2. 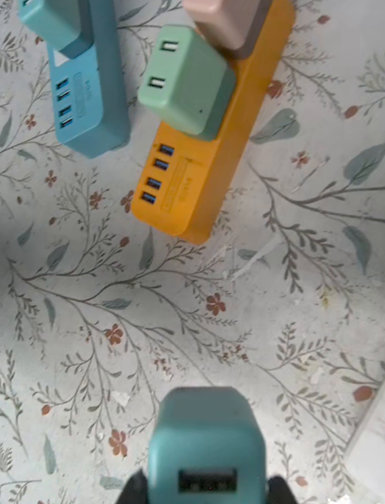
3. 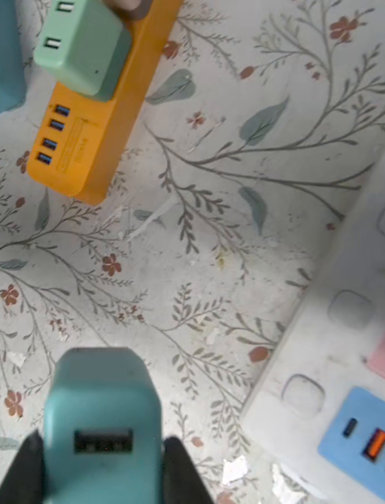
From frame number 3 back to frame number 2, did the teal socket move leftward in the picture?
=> No
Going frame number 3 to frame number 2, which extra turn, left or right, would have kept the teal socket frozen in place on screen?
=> Right
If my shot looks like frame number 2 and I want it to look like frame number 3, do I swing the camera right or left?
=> Right
